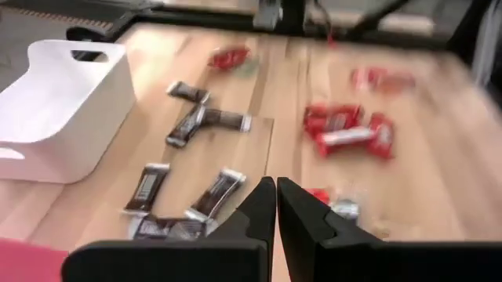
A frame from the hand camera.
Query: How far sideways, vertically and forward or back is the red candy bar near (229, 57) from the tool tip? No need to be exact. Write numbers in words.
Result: Left: six centimetres / up: four centimetres / forward: forty centimetres.
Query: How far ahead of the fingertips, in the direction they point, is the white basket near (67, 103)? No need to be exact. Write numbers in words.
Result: Twenty-nine centimetres.
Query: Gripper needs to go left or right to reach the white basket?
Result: Left.
